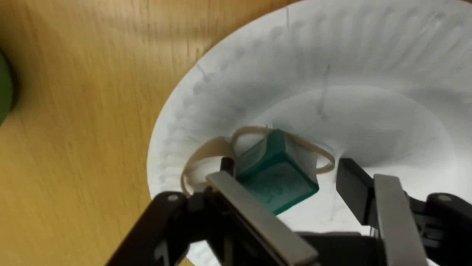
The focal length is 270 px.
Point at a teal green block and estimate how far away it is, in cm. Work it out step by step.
Pixel: (273, 176)
Edges: (254, 145), (297, 203)
Size in the image = √((297 - 254)² + (203 - 145)²) = 72 px
Physical size ≈ 3.7 cm
Distance = focal length · physical size / size in the image = 270 · 3.7 / 72 = 13.9 cm
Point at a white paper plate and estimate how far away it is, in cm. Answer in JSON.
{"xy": [343, 70], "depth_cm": 13.6}
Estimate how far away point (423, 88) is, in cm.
13.6
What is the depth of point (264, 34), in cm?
12.8
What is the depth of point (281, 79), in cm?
14.1
